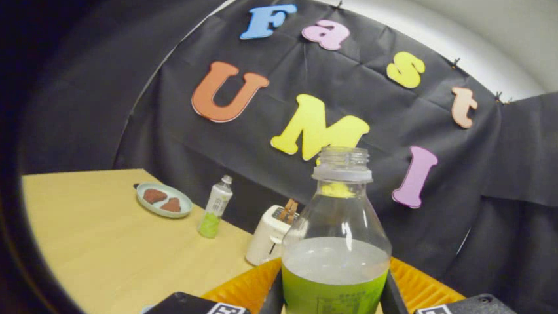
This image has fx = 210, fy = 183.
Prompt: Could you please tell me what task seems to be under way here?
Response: The gripper seems to be picking up or moving an open bottle above a table.

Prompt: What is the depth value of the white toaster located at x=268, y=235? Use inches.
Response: 19.9

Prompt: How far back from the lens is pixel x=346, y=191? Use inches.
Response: 4.0

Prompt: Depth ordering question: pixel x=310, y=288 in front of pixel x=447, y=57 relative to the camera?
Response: Yep

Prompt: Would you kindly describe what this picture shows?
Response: A wide-angle view shows a clear, green-labelled bottle between orange gripper fingers, with a plate, another bottle and a white toaster-like item on a light table, and colourful letters on a black cloth behind.

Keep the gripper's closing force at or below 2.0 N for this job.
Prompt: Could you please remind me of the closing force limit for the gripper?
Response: The closing force limit is 2.0 N.

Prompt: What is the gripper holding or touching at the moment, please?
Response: A clear bottle with a green label

